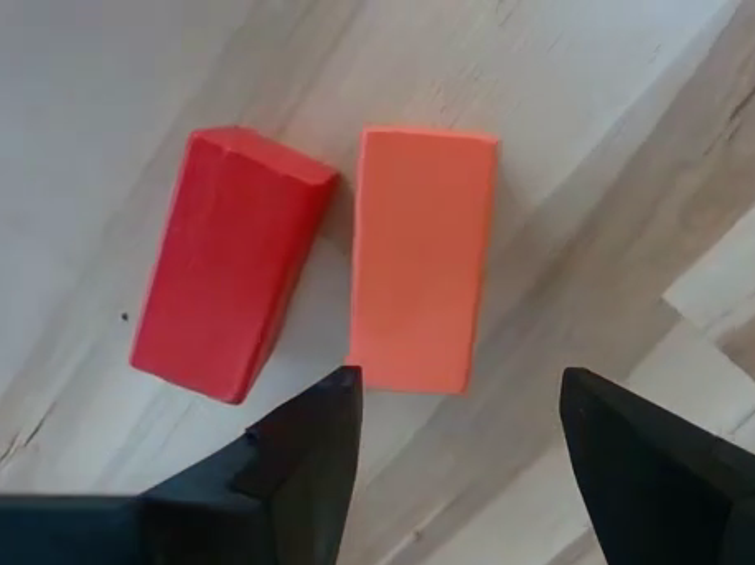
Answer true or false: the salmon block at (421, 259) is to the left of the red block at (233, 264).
False.
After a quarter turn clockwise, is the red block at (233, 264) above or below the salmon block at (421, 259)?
Above.
